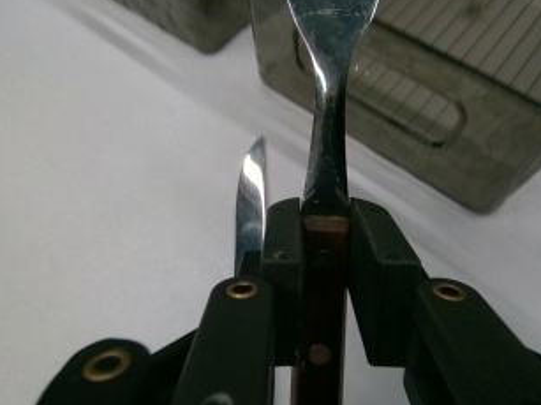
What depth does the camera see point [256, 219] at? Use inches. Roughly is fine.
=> approximately 8 in
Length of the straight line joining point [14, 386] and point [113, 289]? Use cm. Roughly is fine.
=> approximately 6 cm
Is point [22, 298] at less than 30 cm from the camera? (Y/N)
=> Y
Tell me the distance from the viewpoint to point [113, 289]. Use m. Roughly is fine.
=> approximately 0.19 m
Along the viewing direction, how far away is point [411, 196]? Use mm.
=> approximately 190 mm
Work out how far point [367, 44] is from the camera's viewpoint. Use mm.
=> approximately 147 mm
